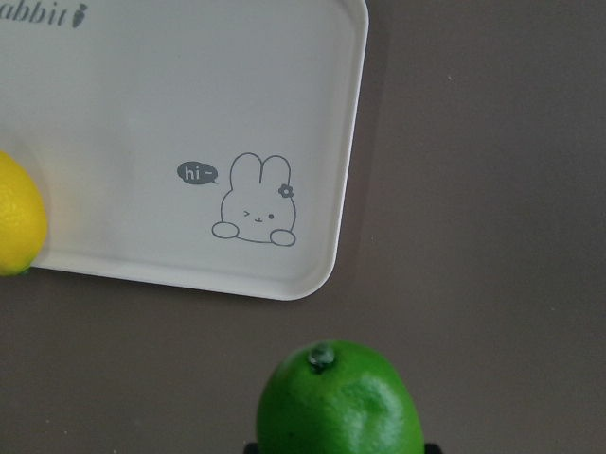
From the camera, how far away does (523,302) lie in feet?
1.023

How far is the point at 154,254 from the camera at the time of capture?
0.311 meters

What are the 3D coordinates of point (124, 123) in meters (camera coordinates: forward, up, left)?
(0.300, 0.070, 0.123)

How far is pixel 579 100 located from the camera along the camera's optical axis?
0.293m

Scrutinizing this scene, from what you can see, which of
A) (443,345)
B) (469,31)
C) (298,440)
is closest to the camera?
(298,440)

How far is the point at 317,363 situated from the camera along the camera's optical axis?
0.128 m

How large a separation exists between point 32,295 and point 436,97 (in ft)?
1.045

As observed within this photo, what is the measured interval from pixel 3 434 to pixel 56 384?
0.062 m

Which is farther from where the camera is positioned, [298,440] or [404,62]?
[404,62]

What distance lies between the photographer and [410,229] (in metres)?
0.306

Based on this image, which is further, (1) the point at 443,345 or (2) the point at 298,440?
(1) the point at 443,345

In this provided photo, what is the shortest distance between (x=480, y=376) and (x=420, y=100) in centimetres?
20.3

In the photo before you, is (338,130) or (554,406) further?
(554,406)

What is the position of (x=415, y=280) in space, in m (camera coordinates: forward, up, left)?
(0.311, -0.039, -0.079)

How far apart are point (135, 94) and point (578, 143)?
0.302 metres

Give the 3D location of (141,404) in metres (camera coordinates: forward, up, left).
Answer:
(0.327, -0.134, 0.122)

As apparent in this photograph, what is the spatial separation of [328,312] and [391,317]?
4.6 centimetres

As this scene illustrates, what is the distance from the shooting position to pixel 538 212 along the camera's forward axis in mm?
303

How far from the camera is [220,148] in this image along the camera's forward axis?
0.300 m

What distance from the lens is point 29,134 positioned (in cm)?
30.2

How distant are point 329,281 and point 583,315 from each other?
7.25 inches

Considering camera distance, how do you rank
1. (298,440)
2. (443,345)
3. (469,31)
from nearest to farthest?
(298,440) → (469,31) → (443,345)

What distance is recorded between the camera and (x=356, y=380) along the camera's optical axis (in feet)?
0.405
